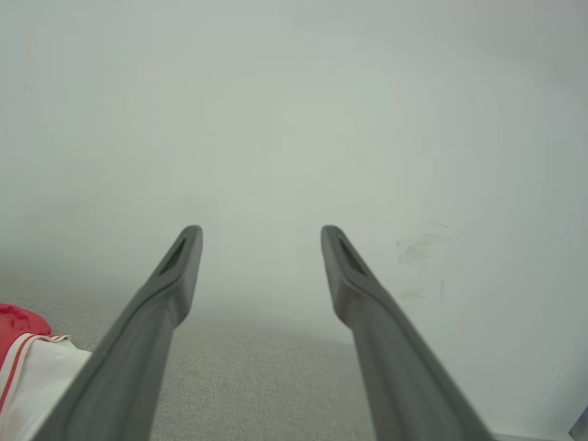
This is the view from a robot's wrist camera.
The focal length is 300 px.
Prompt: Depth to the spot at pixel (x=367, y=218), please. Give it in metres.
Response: 0.550

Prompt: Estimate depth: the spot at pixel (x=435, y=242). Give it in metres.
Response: 0.572

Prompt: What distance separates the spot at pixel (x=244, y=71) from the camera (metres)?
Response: 0.465

